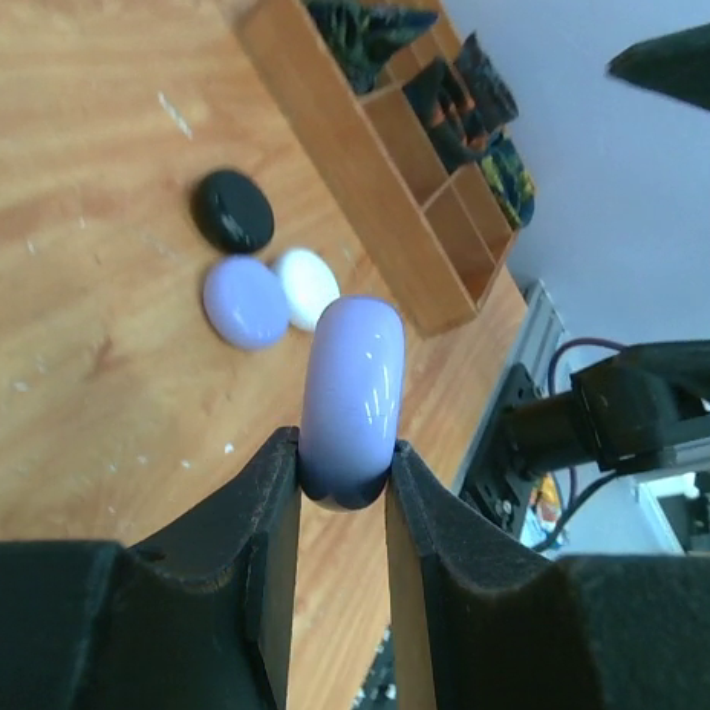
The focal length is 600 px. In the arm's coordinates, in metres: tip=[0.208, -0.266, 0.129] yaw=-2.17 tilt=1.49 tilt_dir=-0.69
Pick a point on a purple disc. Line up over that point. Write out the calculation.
Purple disc: pixel (354, 386)
Going straight down, the gripper lands at: (96, 539)
Offset right in the picture ~ -0.024 m (as if seen from straight overhead; perspective puts the point's pixel right of the landing spot)
Offset up in the picture ~ -0.004 m
Picture right, in the arm's axes = (cos(yaw), sin(yaw)) = (cos(-2.17), sin(-2.17)) = (-0.564, -0.826)
Picture up, in the arm's axes = (-sin(yaw), cos(yaw)) = (0.826, -0.564)
Move = offset right * picture right + offset up * picture up = -0.024 * (-0.564, -0.826) + (-0.004) * (0.826, -0.564) = (0.010, 0.022) m
New position = tip + move = (0.208, -0.266) + (0.010, 0.022) = (0.218, -0.244) m
Length of the move = sqrt(0.010**2 + 0.022**2) = 0.024 m
Lined up before moving (within 0.02 m)? 0.024 >= 0.02, so no
